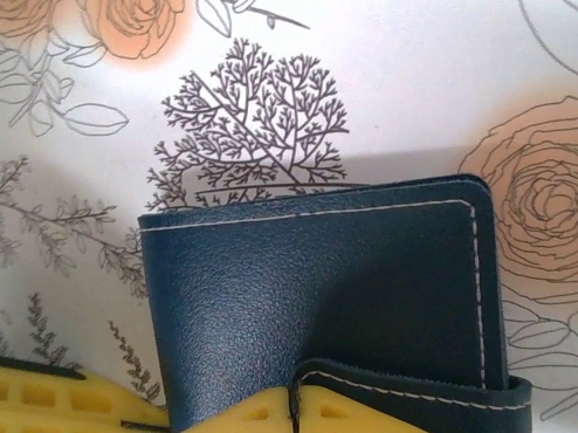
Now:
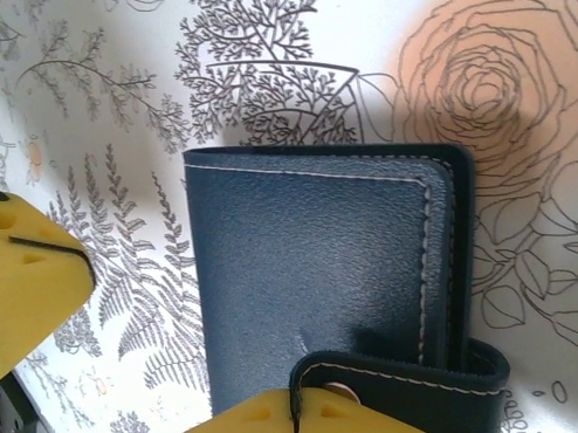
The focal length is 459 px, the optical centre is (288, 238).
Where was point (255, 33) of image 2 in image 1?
[267, 155]
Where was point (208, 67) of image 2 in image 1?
[199, 194]
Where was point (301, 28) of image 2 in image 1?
[329, 149]
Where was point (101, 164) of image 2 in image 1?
[18, 321]
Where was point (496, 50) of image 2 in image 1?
[564, 164]
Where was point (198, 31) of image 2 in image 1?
[182, 155]
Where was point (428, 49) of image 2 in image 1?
[490, 165]
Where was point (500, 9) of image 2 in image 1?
[562, 128]
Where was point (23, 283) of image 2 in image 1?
out of view
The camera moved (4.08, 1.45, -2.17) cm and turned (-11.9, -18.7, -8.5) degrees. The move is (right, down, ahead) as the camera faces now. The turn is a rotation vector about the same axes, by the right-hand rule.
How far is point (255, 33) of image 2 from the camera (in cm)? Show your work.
Match in image 1: (267, 155)
Lens distortion: small
With the camera's turn undone = (267, 155) rotated by (11.9, 18.7, 8.5) degrees = (446, 54)
Disparity in x = 446 − 255 = 191 px
Pixels from centre = 446 − 288 = 158 px
Depth = (focal length × move right − pixels from centre × move ahead) / disparity = (459 × 4.08 − 158 × (-2.17)) / 191 = (1872.72 − (-342.86)) / 191 = 2215.58 / 191 = 11.6 cm
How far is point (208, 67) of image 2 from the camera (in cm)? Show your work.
Match in image 1: (199, 194)
Lens distortion: small
With the camera's turn undone = (199, 194) rotated by (11.9, 18.7, 8.5) degrees = (365, 93)
Disparity in x = 365 − 208 = 157 px
Pixels from centre = 365 − 288 = 77 px
Depth = (focal length × move right − pixels from centre × move ahead) / disparity = (459 × 4.08 − 77 × (-2.17)) / 157 = (1872.72 − (-167.09)) / 157 = 2039.81 / 157 = 13.0 cm
